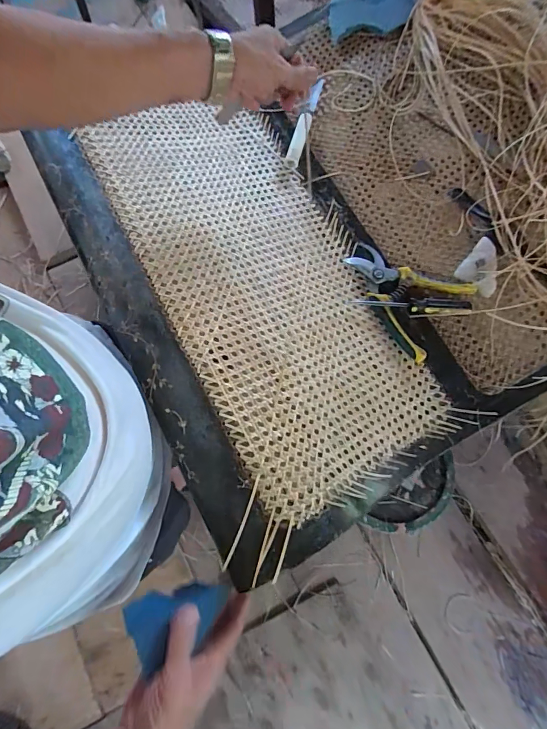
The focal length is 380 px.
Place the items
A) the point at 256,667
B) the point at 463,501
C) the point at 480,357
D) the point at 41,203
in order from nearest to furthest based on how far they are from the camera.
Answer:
the point at 480,357 < the point at 256,667 < the point at 463,501 < the point at 41,203

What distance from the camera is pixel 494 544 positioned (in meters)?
1.171

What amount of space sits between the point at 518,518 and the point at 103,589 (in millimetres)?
1247

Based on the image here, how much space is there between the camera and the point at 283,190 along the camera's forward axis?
0.607 metres

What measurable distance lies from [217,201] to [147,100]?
17.4cm

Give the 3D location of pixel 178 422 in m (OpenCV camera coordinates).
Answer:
(-0.108, 0.066, 0.427)

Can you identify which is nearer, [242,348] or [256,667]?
[242,348]

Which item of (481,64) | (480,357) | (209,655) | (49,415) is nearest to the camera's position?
(49,415)

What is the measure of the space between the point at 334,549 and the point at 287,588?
18.3cm

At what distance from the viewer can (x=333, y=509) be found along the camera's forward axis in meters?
0.415

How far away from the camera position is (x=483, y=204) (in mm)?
571

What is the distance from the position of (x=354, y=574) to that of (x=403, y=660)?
25.7 cm

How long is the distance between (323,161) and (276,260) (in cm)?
21.5

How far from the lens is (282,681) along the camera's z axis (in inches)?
42.82

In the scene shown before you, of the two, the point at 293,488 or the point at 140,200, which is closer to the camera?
the point at 293,488

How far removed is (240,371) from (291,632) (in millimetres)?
1043

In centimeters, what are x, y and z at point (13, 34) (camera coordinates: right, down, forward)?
(-21.3, -27.0, 30.8)

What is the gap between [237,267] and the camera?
0.510m

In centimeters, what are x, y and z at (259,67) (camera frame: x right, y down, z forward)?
(-1.6, -32.6, 42.2)

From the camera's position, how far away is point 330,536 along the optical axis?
0.400 m

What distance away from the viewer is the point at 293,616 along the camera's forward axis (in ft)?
3.628

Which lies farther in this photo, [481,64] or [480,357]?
[481,64]

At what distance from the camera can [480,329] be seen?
22.19 inches
